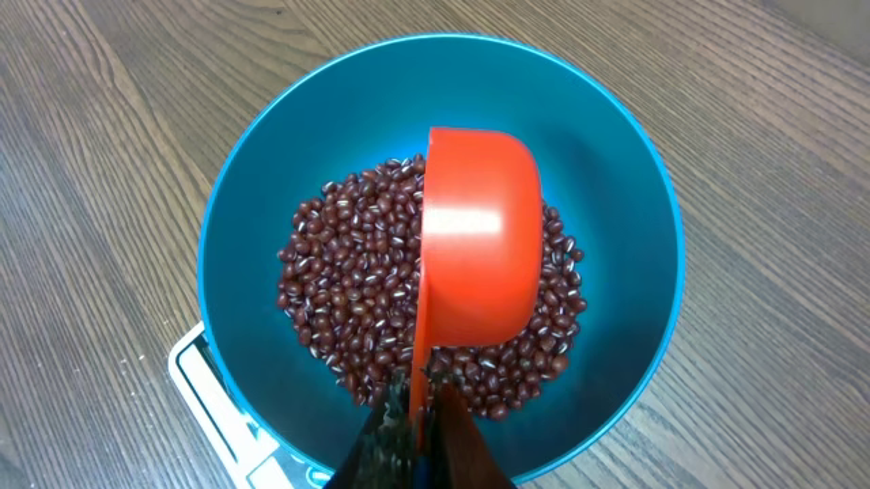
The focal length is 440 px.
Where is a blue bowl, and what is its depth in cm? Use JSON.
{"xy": [351, 117], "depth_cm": 20.0}
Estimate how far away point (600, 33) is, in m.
0.30
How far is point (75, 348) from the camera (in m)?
0.26
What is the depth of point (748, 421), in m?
0.21
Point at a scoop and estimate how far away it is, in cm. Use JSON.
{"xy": [481, 196], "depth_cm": 10.3}
